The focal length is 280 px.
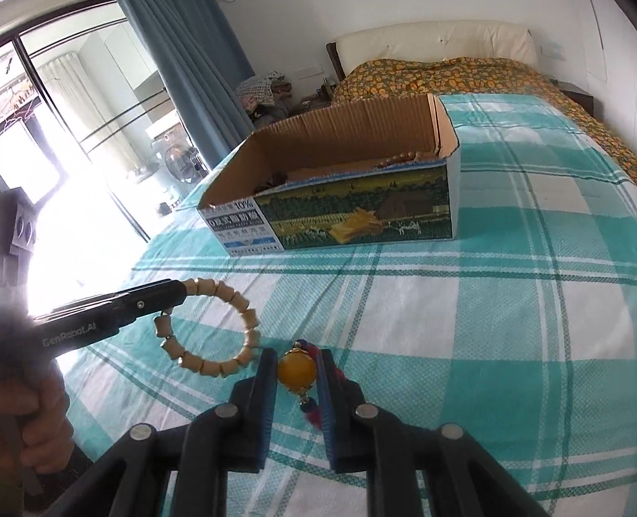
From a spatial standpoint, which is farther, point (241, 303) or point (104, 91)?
point (104, 91)

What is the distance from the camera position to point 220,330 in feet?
0.874

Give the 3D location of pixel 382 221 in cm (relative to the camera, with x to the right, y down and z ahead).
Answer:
(6.0, -3.5, 25.8)

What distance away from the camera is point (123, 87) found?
2.020 metres

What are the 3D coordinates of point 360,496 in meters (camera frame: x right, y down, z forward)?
(0.030, 0.143, 0.125)

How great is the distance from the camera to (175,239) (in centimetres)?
46.7

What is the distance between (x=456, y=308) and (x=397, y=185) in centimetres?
11.0

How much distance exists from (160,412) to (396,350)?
0.226 m

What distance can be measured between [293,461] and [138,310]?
145mm

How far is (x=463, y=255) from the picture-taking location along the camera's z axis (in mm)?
233

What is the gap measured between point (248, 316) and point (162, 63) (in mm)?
1950

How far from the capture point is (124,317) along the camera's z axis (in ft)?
0.427

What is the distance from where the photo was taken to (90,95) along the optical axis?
6.333 feet

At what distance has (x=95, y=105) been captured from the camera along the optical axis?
79.95 inches

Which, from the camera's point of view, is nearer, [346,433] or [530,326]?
[346,433]

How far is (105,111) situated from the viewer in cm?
215.8

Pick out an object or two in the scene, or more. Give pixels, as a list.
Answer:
- bracelet (248,320)

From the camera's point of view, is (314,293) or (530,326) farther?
(314,293)
